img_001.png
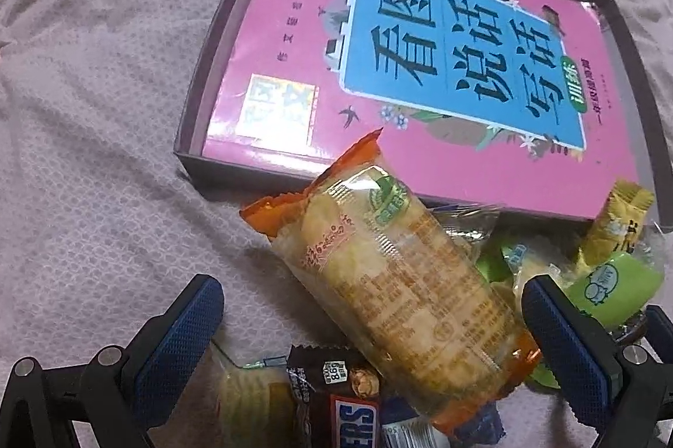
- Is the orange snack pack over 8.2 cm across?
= No
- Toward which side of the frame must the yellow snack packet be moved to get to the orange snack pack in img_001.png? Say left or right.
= left
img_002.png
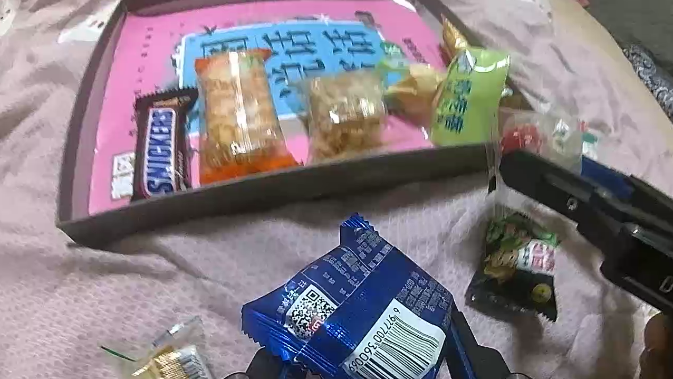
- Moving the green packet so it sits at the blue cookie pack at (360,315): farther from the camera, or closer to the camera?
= closer
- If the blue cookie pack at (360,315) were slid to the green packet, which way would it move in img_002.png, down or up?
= up
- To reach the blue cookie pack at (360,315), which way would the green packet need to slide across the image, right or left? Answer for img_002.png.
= left
